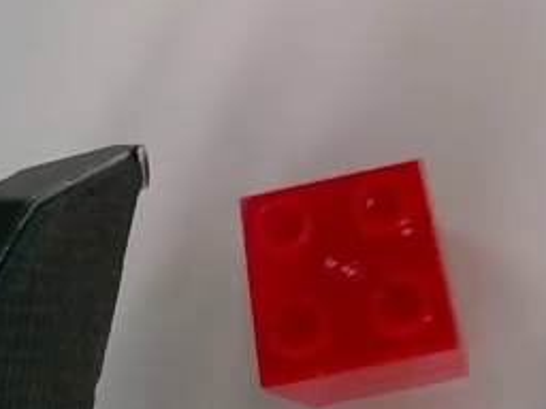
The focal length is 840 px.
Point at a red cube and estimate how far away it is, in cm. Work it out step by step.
Position in the image: (352, 277)
Endpoints: (250, 310), (444, 267)
Size in pixels = sqrt((444 - 250)**2 + (310 - 267)**2) = 199 px
True size ~ 3.0 cm
Depth = focal length * true size / size in pixels = 840 * 3.0 / 199 = 12.7 cm
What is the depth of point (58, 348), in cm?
7.7
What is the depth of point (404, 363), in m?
0.126
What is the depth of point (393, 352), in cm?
12.5
